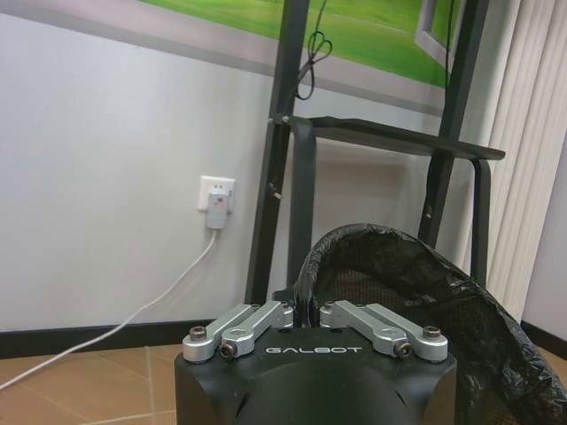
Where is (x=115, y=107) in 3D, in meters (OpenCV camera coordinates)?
(-0.359, -0.228, 0.727)

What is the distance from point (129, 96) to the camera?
2.404ft

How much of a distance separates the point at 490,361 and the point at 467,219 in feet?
2.72

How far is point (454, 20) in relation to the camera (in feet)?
3.34

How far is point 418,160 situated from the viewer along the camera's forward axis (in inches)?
42.52

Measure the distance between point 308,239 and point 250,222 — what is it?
296mm

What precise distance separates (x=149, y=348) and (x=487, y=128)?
1.07 meters

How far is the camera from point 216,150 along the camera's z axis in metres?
0.83

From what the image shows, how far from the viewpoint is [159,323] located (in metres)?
0.86

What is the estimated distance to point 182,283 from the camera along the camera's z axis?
2.841 feet

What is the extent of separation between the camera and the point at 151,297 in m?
0.84

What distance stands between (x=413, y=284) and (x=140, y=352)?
747 millimetres

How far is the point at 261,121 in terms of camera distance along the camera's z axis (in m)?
0.86

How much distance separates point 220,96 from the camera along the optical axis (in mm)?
806

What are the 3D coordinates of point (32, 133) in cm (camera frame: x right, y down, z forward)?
(-50.1, -16.4, 68.0)

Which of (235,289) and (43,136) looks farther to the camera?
(235,289)

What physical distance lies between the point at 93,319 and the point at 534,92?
133.5 cm

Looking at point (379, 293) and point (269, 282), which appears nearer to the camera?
point (379, 293)

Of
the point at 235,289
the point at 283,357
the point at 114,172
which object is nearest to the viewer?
the point at 283,357

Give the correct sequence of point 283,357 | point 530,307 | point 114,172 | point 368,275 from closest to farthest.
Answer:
point 283,357, point 368,275, point 114,172, point 530,307

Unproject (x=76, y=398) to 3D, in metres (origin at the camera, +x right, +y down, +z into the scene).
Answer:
(-0.402, 0.351, 0.660)

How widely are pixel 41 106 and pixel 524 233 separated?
1345 millimetres

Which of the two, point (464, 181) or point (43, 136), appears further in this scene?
point (464, 181)
